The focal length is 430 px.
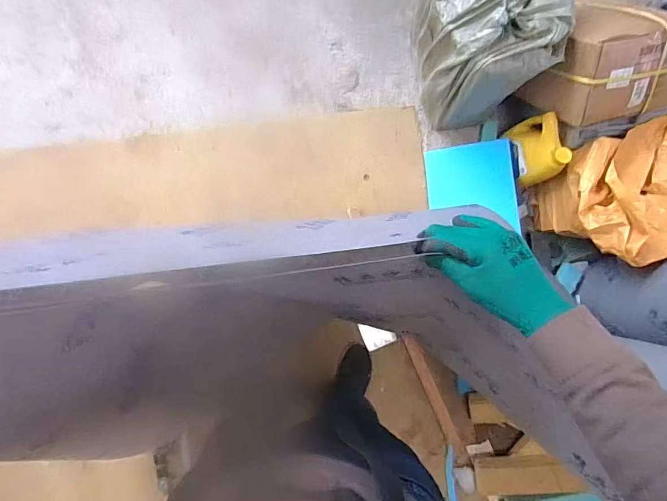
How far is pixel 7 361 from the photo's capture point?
609mm

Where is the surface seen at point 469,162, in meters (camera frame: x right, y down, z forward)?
(0.469, -0.308, 1.449)

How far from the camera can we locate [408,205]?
149.9cm

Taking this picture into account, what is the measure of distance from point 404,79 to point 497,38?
19.17 inches

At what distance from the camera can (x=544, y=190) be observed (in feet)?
4.654

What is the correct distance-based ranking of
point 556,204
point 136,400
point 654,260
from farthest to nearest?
point 556,204, point 654,260, point 136,400

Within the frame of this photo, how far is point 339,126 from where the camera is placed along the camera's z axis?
59.79 inches

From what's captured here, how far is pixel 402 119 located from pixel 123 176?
981mm

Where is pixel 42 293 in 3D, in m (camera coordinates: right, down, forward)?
(-0.400, 0.058, 0.592)

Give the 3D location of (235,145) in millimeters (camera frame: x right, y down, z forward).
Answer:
(-345, -373, 1480)

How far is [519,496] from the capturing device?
1.350 m

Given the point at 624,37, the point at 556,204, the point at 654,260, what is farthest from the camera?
the point at 556,204

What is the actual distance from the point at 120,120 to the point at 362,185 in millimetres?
860

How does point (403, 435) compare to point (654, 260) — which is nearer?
point (654, 260)

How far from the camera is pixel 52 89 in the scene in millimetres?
1414

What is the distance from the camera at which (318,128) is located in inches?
59.66

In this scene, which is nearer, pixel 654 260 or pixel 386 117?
pixel 654 260

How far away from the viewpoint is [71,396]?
29.47 inches

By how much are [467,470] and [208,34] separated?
1.712 m

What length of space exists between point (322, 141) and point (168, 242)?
106.8 cm

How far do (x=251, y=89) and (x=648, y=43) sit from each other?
3.876 ft

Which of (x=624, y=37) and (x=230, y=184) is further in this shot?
(x=230, y=184)

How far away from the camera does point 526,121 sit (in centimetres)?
132.7
